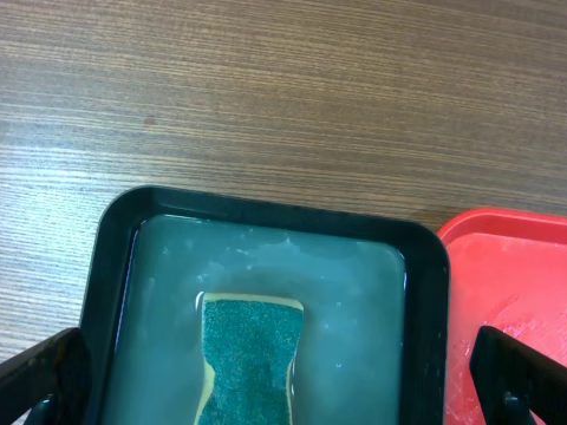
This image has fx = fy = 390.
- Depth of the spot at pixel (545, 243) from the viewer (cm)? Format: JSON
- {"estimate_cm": 25.9}
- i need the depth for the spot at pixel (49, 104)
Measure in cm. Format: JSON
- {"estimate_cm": 24.6}
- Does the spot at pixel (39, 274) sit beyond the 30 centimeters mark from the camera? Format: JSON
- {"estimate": false}
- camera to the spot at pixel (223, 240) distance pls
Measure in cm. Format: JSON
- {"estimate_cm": 23.7}
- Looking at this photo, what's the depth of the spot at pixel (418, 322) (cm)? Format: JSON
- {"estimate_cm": 22.6}
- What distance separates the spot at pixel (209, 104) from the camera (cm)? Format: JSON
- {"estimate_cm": 25.7}
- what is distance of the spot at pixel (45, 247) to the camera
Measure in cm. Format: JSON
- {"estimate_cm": 22.9}
